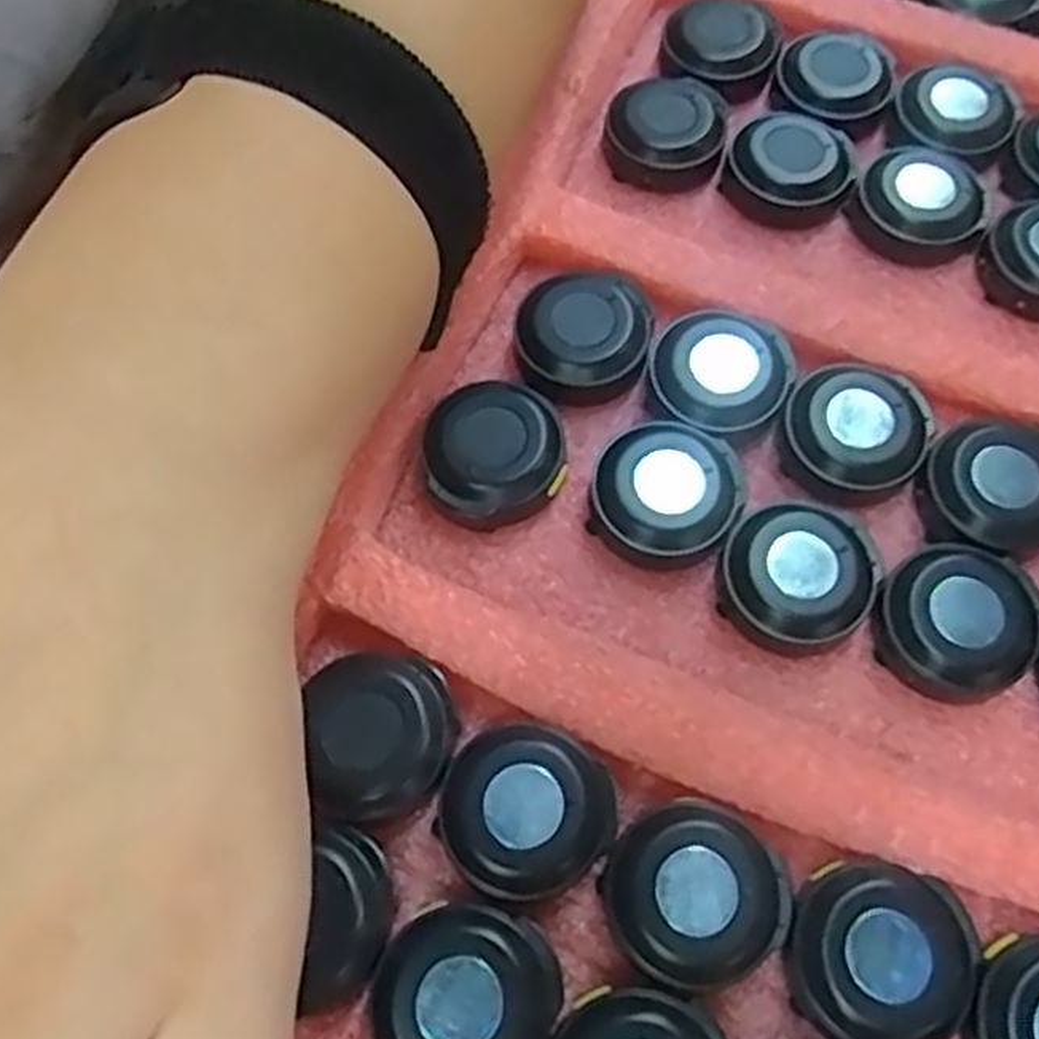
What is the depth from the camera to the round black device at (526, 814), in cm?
18.3
